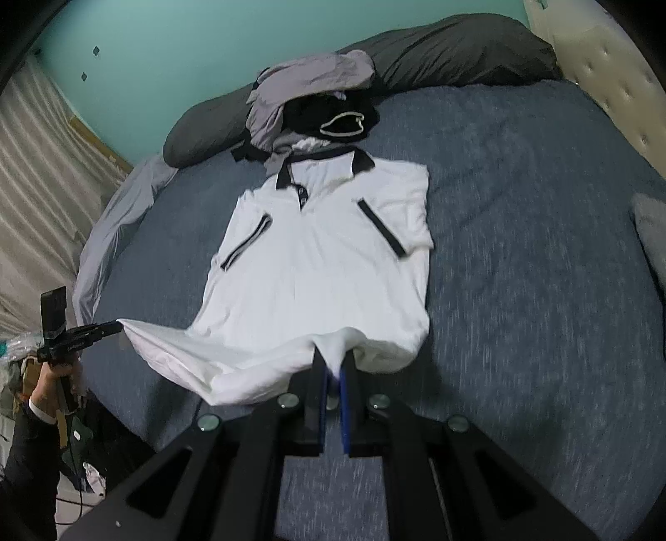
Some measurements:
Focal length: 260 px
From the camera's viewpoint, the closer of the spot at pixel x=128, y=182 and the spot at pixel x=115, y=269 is the spot at pixel x=115, y=269.
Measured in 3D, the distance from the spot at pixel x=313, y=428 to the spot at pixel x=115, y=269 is 129 centimetres.
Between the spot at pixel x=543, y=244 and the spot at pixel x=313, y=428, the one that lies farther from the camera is the spot at pixel x=543, y=244.
